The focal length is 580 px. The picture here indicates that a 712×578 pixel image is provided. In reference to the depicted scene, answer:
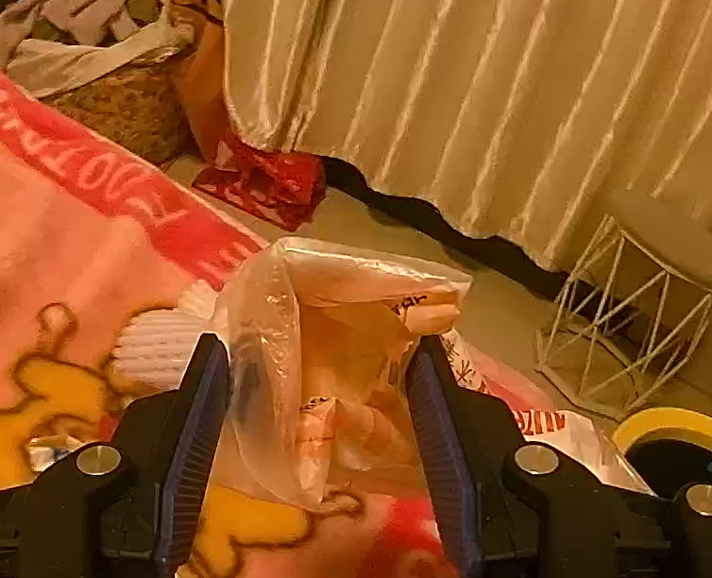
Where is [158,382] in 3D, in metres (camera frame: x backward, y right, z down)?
(-0.297, -0.105, 0.052)

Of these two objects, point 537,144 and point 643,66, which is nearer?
point 643,66

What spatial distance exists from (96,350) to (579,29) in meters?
1.30

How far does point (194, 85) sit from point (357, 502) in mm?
1302

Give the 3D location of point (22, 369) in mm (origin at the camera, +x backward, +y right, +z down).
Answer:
(-298, -193, 53)

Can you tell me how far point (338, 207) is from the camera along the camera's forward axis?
1.66 m

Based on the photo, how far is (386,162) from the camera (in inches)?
61.09

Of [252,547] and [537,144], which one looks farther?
[537,144]

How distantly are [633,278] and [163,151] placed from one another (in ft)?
4.13

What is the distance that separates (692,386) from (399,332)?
1.71 meters

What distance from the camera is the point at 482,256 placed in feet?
5.36

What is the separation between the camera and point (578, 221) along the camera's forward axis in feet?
4.66

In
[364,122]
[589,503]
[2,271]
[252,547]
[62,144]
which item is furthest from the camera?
[364,122]

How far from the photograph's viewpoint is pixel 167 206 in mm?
449

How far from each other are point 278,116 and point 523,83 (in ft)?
2.10

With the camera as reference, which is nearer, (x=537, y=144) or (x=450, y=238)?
(x=537, y=144)

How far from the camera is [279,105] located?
145.2 centimetres

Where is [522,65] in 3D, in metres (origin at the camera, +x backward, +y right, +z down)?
(-1.291, 0.412, -0.528)

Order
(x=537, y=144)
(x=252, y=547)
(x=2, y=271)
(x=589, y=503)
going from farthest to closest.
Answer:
(x=537, y=144)
(x=2, y=271)
(x=252, y=547)
(x=589, y=503)

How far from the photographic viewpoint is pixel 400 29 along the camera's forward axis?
1363 mm

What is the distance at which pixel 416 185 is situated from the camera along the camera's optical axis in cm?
156.1

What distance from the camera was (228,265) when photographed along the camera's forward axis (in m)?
0.42

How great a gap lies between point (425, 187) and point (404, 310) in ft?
4.83
